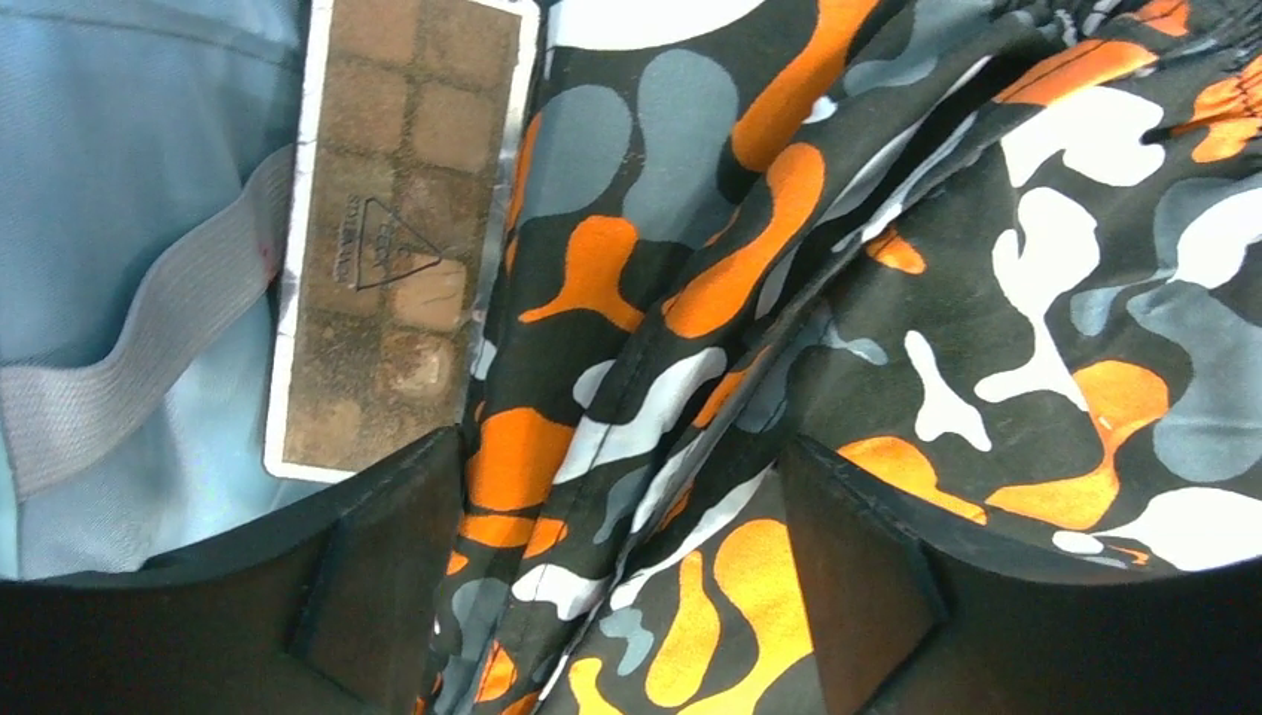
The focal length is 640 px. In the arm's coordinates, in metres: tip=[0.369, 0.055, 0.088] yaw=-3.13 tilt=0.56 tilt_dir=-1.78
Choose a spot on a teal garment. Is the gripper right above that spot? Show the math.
Teal garment: at (151, 85)
Going straight down, the gripper lands at: (617, 438)
Gap right in the image ≈ -0.082 m
Gap up in the image ≈ 0.075 m
Image right, in the arm's axes = (cos(yaw), sin(yaw)) = (cos(-3.13), sin(-3.13)) = (-1.000, -0.012)
Image up, in the arm's axes = (-sin(yaw), cos(yaw)) = (0.012, -1.000)
Move = gap right × image right + gap up × image up = -0.082 × (-1.000, -0.012) + 0.075 × (0.012, -1.000) = (0.083, -0.074) m
Goal = tip + move = (0.369, 0.055) + (0.083, -0.074) = (0.452, -0.019) m
Distance to move = √(0.083² + (-0.074)²) = 0.111 m
Lined up (within 0.02 m)? 0.111 ≥ 0.02, so no
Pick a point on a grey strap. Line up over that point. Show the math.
Grey strap: at (72, 410)
Going straight down, the gripper lands at: (617, 438)
Gap right in the image ≈ -0.094 m
Gap up in the image ≈ 0.023 m
Image right, in the arm's axes = (cos(yaw), sin(yaw)) = (cos(-3.13), sin(-3.13)) = (-1.000, -0.012)
Image up, in the arm's axes = (-sin(yaw), cos(yaw)) = (0.012, -1.000)
Move = gap right × image right + gap up × image up = -0.094 × (-1.000, -0.012) + 0.023 × (0.012, -1.000) = (0.094, -0.022) m
Goal = tip + move = (0.369, 0.055) + (0.094, -0.022) = (0.463, 0.033) m
Distance to move = √(0.094² + (-0.022)²) = 0.097 m
Lined up already (within 0.02 m)? 0.097 ≥ 0.02, so no
